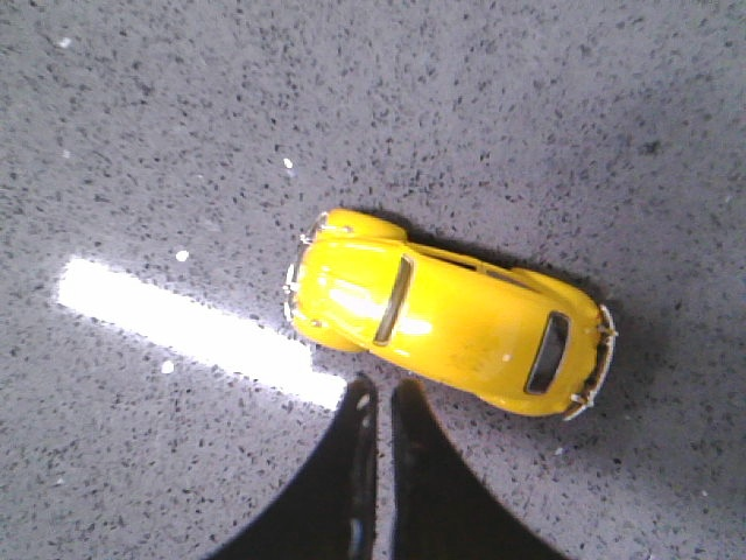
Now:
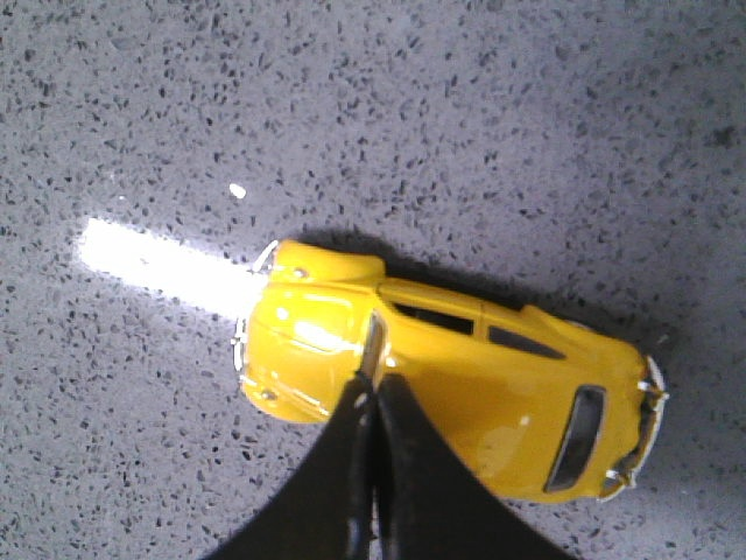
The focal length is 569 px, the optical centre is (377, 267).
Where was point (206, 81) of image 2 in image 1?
[274, 91]
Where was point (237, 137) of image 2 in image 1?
[294, 133]
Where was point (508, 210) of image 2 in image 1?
[497, 195]
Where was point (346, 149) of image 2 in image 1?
[377, 146]
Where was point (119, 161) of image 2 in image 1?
[200, 147]
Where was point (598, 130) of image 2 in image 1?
[563, 139]
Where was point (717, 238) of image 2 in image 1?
[648, 221]
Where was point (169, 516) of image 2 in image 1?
[212, 436]
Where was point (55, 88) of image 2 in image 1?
[154, 90]
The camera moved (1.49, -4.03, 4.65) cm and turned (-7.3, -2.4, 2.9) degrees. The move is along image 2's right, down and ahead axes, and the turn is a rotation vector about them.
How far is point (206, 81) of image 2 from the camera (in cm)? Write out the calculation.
Same point in image 1: (274, 91)
Lens distortion: small
Corrected for the turn = (274, 91) rotated by (7.3, 2.4, -2.9) degrees = (283, 15)
Disparity in x = 283 − 206 = 77 px
Pixels from centre = 283 − 377 = -94 px
Depth = (focal length × move right − pixels from centre × move ahead) ÷ disparity = (569 × 1.49 − (-94) × 4.65) ÷ 77 = (847.81 − (-437.1)) ÷ 77 = 1284.91 ÷ 77 = 16.7 cm
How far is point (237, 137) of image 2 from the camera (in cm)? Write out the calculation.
Same point in image 1: (294, 133)
Lens distortion: small
Corrected for the turn = (294, 133) rotated by (7.3, 2.4, -2.9) degrees = (307, 59)
Disparity in y = 59 − 137 = -78 px
Pixels from centre = 59 − 267 = -208 px
Depth = (focal length × move down − pixels from centre × move ahead) ÷ disparity = (569 × (-4.03) − (-208) × 4.65) ÷ (-78) = (-2293.07 − (-967.2)) ÷ (-78) = -1325.87 ÷ (-78) = 17.0 cm
